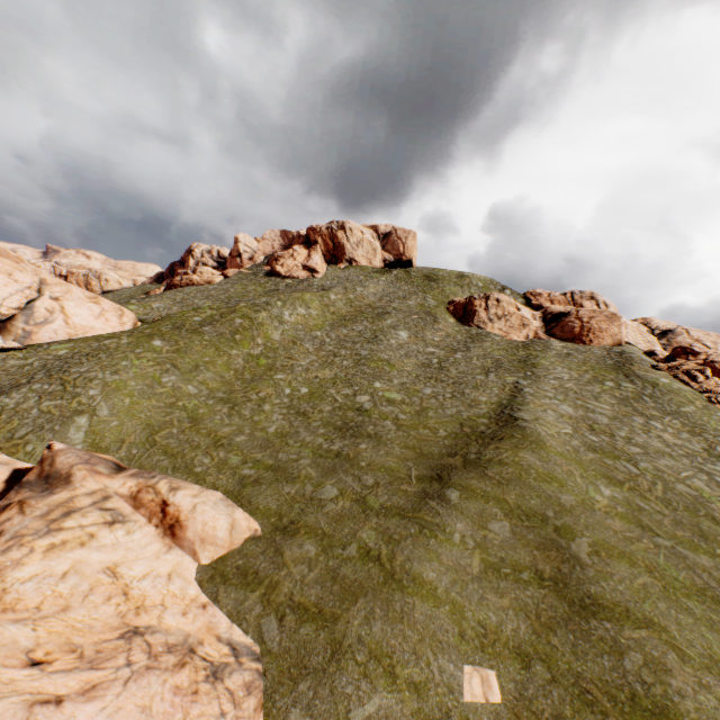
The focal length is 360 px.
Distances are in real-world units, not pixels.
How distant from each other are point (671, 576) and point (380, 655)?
12445 mm

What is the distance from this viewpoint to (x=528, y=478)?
64.1ft

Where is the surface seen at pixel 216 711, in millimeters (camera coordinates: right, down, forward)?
(-3552, 8705, 8914)

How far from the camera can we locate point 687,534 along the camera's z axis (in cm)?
1708

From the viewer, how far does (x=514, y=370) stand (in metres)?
37.2

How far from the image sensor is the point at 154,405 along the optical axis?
1049 inches

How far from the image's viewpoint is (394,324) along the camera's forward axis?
167ft

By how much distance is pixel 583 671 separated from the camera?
11.1 metres

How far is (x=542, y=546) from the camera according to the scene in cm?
1574

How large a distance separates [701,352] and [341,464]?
4609 centimetres

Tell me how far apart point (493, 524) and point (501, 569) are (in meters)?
2.37

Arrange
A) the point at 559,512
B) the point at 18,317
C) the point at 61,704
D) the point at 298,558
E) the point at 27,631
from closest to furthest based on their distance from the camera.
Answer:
1. the point at 61,704
2. the point at 27,631
3. the point at 298,558
4. the point at 559,512
5. the point at 18,317

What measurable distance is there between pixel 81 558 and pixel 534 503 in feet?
63.3

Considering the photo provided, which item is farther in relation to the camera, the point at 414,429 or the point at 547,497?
the point at 414,429

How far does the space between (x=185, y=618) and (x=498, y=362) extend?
36.0 meters

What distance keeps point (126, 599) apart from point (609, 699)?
48.4 feet

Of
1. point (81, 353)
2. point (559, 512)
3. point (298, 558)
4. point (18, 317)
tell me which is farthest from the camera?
point (18, 317)

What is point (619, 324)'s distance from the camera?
47781 mm

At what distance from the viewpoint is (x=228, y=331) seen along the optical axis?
39.6 m

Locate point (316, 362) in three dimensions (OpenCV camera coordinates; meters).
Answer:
(-4.70, 0.31, 39.09)

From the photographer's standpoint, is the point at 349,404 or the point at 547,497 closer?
the point at 547,497

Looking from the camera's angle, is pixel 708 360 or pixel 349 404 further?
pixel 708 360

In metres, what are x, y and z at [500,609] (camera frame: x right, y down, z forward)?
(5.10, 9.07, 13.11)
